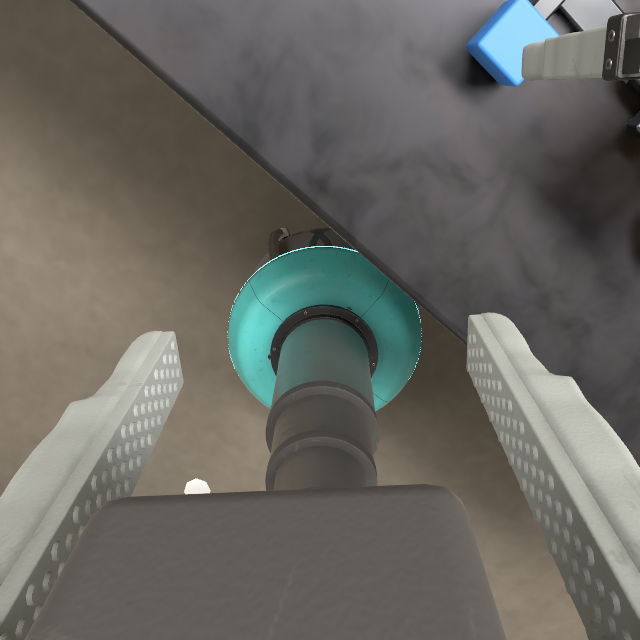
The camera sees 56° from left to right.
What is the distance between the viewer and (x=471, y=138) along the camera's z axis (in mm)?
558

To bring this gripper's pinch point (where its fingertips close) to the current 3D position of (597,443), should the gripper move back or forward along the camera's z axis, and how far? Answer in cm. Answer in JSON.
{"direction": "back", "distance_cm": 6.4}

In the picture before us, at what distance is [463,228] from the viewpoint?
1.939 ft

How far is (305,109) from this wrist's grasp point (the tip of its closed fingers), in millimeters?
432

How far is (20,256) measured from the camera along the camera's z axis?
4.680ft

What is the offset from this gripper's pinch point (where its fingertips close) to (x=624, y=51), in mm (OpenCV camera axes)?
(109, -105, 45)

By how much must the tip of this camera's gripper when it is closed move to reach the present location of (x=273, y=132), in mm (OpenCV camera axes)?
(-44, -184, 390)

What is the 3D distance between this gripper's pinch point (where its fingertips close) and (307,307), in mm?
866

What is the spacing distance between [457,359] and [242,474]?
0.673 metres

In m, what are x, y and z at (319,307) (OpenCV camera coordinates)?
(-0.001, -0.022, 1.028)

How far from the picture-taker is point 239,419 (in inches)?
62.79

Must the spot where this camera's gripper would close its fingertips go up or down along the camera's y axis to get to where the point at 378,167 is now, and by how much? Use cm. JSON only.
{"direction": "up", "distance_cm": 15.4}

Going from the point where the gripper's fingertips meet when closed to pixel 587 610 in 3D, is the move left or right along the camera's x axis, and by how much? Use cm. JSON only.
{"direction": "right", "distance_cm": 4.0}

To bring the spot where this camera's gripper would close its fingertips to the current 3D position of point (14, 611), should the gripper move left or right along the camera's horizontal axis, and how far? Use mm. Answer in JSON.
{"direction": "left", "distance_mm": 43}

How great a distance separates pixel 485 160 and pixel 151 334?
18.77 inches

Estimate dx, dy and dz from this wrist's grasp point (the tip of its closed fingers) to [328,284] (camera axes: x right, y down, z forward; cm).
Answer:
(1.4, -6.9, 85.4)

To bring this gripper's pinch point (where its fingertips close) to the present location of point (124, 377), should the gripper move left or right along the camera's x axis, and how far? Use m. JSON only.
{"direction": "left", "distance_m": 0.047}

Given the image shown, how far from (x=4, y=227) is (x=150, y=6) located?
3.489ft

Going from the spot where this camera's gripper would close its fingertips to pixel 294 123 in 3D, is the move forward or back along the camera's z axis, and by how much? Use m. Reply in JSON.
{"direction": "forward", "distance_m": 0.387}

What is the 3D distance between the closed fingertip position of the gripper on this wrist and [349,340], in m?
0.804
